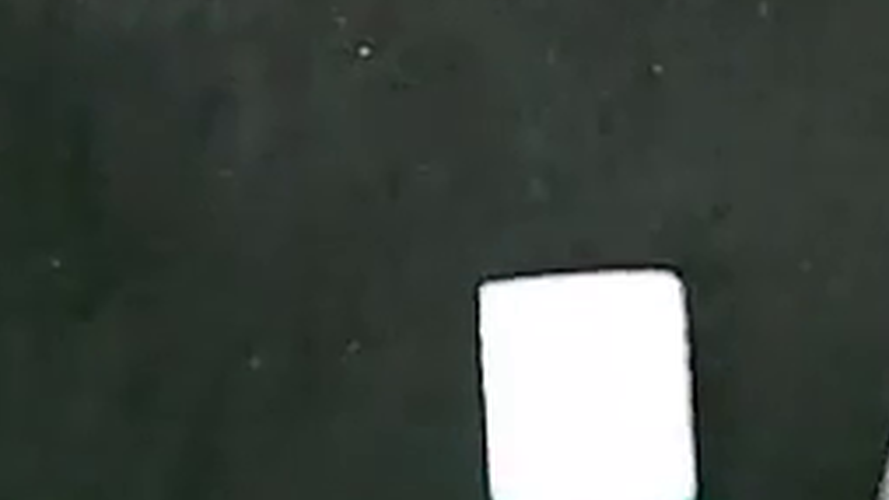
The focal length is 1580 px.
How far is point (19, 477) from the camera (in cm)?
16.9
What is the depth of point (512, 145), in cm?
16.4
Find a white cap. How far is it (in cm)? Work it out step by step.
Pixel: (586, 351)
Endpoints: (483, 401), (689, 387)
Span in pixels = √((689 - 483)² + (401 - 387)²) = 206 px
Physical span ≈ 2.0 cm
Depth = focal length · physical span / span in pixels = 1580 · 2.0 / 206 = 15.3 cm
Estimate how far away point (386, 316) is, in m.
0.166
